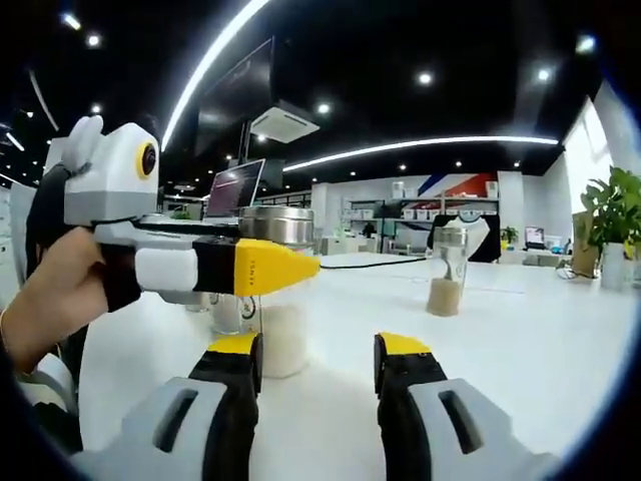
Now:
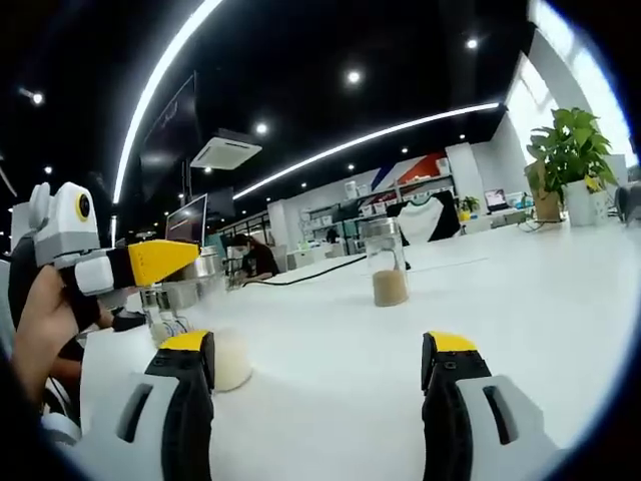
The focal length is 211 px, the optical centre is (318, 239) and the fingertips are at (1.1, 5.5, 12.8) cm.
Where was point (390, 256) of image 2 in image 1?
[443, 265]
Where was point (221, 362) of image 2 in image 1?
[276, 346]
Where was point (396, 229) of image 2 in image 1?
[465, 241]
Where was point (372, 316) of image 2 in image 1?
[424, 322]
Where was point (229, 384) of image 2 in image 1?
[284, 370]
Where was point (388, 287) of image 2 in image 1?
[443, 296]
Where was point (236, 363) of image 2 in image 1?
[293, 348]
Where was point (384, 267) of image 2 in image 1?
[438, 275]
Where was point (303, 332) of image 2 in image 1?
[359, 324]
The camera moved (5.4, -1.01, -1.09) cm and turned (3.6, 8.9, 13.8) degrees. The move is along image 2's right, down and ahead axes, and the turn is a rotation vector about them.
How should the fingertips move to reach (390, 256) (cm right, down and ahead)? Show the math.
Match in image 1: (443, 265)
Lens distortion: too large to triangulate
Estimated depth ≈ 27.7 cm
Right of the camera ≈ 9.9 cm
Down from the camera ≈ 2.2 cm
From the fingertips = (right, down, depth) - fingertips = (9.9, 2.2, 27.7) - (1.1, 5.5, 12.8) = (8.8, -3.3, 14.9) cm
Between the fingers? no
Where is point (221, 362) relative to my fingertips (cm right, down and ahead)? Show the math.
Match in image 1: (276, 346)
Lens distortion: too large to triangulate
Estimated depth ≈ 13.5 cm
Right of the camera ≈ -7.7 cm
Down from the camera ≈ 9.8 cm
From the fingertips = (right, down, depth) - fingertips = (-7.7, 9.8, 13.5) - (1.1, 5.5, 12.8) = (-8.8, 4.3, 0.7) cm
Between the fingers? no
